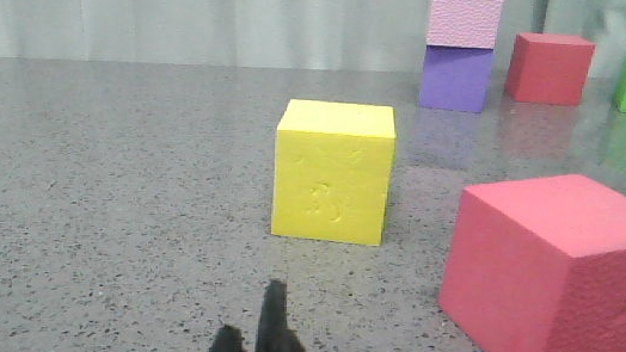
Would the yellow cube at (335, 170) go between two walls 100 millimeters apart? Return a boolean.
True

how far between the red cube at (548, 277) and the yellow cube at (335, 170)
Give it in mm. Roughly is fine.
127 millimeters.

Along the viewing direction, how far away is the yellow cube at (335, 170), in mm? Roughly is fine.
302 millimeters.

